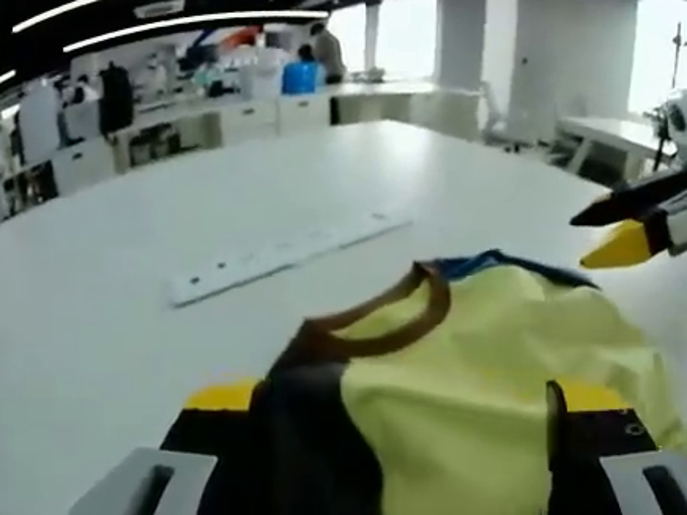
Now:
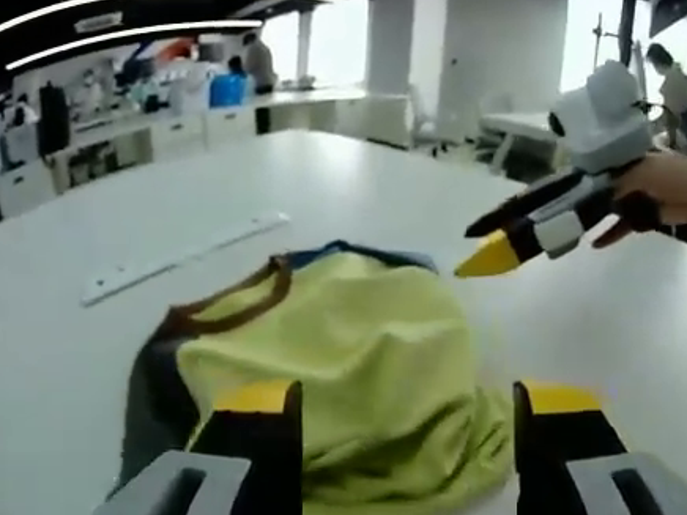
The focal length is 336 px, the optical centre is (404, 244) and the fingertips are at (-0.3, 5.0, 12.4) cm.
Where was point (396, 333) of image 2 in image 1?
[618, 362]
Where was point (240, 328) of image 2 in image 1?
[403, 351]
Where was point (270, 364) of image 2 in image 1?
[467, 399]
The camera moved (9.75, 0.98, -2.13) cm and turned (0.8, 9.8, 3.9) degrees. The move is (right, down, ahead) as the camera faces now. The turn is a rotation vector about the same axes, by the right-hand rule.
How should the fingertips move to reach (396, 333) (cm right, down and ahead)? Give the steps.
In image 1: (618, 362)
Lens distortion: too large to triangulate
Depth by eye ≈ 17.0 cm
Right of the camera = (x - centre x) * depth / focal length = (396 - 404) * 17.0 / 336 = -0.4 cm
Down from the camera = (y - centre y) * depth / focal length = (333 - 244) * 17.0 / 336 = 4.5 cm
Offset = (right, down, depth) - fingertips = (-0.4, 4.5, 17.0) - (-0.3, 5.0, 12.4) = (-0.1, -0.5, 4.6) cm
Between the fingers? no
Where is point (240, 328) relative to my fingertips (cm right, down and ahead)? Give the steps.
In image 1: (403, 351)
Lens distortion: too large to triangulate
Depth by eye ≈ 23.7 cm
Right of the camera ≈ -13.1 cm
Down from the camera ≈ 6.7 cm
Offset = (right, down, depth) - fingertips = (-13.1, 6.7, 23.7) - (-0.3, 5.0, 12.4) = (-12.8, 1.7, 11.3) cm
Between the fingers? no
